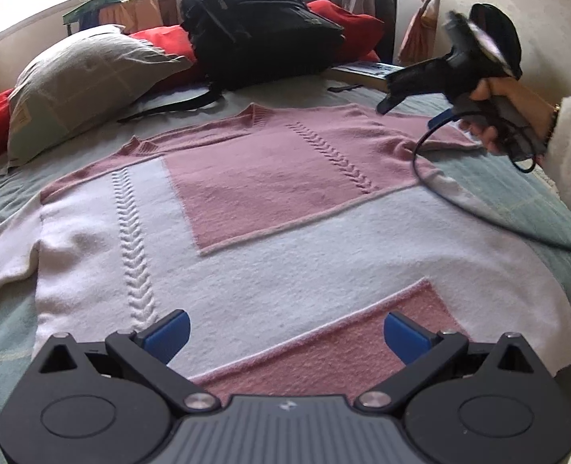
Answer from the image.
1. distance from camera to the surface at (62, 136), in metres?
0.453 metres
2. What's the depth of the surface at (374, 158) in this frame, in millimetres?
337 millimetres
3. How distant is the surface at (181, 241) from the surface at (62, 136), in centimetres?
46.7 centimetres
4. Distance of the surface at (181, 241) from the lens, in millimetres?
236 millimetres
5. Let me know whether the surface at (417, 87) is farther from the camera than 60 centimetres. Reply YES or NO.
NO
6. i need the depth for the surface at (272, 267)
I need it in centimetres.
21.7 centimetres
